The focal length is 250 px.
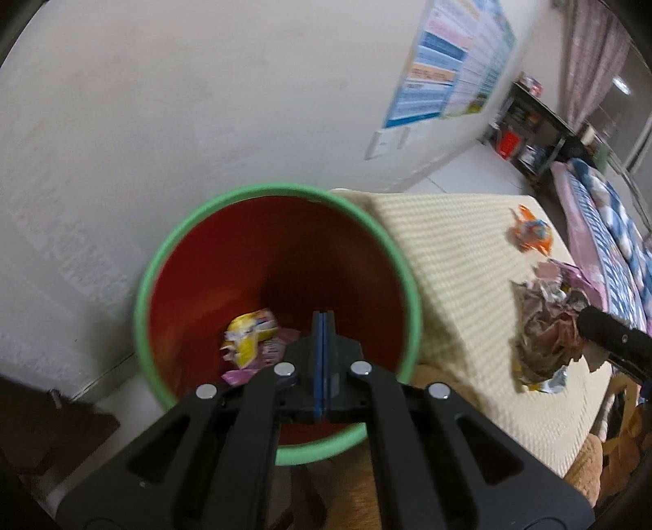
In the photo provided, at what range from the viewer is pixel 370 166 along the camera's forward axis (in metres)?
0.665

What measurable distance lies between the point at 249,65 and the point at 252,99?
51mm

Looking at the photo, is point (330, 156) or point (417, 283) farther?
point (330, 156)

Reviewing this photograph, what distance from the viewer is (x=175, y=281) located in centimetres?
21.5

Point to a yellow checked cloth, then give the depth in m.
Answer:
(456,261), 0.279 m

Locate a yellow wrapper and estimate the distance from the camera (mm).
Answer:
(247, 336), 342 mm

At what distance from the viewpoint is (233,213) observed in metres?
0.238

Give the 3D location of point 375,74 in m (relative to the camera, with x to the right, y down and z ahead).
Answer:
(0.098, -0.346, 0.378)

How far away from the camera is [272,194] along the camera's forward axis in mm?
241

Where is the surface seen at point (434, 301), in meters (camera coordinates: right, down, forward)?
(0.111, 0.045, 0.235)

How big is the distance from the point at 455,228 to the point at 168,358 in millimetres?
368

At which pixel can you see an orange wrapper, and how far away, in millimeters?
[531, 234], 306 millimeters

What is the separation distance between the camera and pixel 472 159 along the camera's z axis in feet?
4.950

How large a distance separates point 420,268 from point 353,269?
0.073 m

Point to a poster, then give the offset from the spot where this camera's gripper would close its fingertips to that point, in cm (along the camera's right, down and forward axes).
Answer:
[445,73], offset (35.9, -57.7, 40.0)

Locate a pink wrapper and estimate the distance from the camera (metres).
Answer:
(273,351), 0.341 metres

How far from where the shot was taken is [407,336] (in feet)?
0.622

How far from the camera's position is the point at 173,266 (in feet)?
0.674

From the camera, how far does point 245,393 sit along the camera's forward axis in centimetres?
6.6

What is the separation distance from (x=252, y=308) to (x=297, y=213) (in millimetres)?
197

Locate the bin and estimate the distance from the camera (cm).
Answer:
(170,261), 20.1 cm

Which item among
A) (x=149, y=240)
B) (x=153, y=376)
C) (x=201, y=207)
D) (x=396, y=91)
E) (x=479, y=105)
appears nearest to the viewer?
(x=153, y=376)

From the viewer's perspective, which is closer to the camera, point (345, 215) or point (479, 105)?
point (345, 215)
